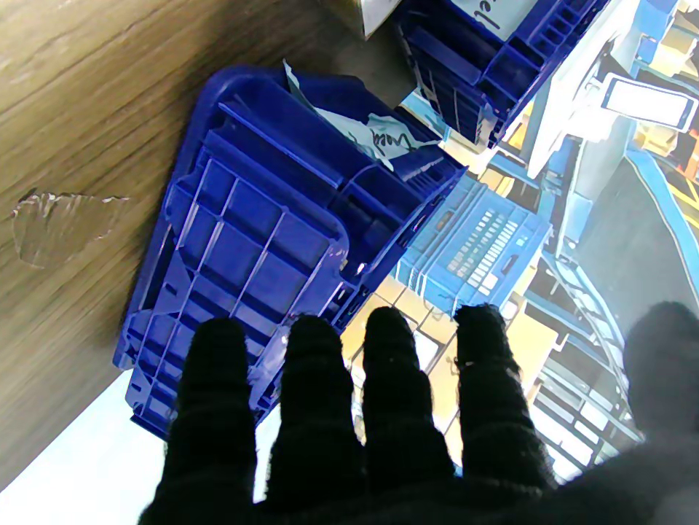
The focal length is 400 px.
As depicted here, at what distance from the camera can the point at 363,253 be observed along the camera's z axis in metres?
0.215

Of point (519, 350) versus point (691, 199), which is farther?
point (691, 199)

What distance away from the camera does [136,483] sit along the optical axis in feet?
1.526

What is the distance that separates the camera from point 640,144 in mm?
579

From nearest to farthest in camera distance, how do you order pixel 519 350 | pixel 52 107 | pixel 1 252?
1. pixel 52 107
2. pixel 1 252
3. pixel 519 350

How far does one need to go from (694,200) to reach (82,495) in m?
0.864

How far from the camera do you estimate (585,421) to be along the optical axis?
1.458 ft

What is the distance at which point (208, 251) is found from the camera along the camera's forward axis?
229 mm

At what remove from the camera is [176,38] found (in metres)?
0.202

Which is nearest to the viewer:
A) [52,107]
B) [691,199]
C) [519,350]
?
[52,107]

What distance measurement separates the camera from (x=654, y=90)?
2.036 feet

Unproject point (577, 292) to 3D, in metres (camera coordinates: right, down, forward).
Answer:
(0.298, 0.039, 0.496)

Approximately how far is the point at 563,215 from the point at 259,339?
47.2 cm

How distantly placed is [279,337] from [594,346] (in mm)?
417

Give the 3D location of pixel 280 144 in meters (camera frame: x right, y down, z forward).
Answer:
(-0.033, -0.057, 0.196)

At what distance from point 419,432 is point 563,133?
2.064ft

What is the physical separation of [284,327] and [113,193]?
12.6 centimetres

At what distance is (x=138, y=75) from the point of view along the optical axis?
0.200 m

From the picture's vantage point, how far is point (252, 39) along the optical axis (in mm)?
245

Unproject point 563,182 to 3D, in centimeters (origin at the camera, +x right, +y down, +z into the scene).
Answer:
(31.4, -11.7, 55.6)

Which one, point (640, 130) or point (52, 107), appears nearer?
point (52, 107)

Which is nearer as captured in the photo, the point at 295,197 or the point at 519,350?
the point at 295,197

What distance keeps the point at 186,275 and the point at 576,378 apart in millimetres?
449
